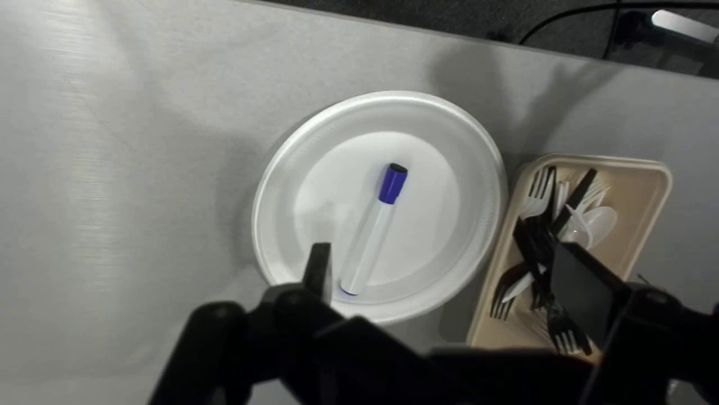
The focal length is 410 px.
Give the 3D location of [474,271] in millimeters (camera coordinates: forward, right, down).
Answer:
(393, 108, 64)

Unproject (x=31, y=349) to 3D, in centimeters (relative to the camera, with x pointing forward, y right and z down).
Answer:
(36.6, -29.3, 12.9)

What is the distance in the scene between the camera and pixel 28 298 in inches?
13.59

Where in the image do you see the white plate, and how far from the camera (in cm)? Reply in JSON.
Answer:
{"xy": [436, 207], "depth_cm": 38.5}

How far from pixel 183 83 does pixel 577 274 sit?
0.280 metres

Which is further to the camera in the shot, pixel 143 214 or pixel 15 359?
pixel 15 359

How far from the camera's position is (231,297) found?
15.19 inches

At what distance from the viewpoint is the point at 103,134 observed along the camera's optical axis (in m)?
0.303

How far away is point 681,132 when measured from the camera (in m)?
0.401

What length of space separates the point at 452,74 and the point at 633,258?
25.9 cm

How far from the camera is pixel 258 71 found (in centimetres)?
30.4

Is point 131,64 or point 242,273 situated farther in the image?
point 242,273

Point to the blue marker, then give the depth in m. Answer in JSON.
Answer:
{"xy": [371, 230], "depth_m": 0.381}

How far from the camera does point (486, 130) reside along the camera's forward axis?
1.178 ft

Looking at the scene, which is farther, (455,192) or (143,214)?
(455,192)

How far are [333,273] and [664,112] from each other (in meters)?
0.346

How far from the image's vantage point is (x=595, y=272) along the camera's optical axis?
0.430 ft

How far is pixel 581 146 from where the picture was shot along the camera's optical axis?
0.385 meters

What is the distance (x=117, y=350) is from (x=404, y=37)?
14.85 inches
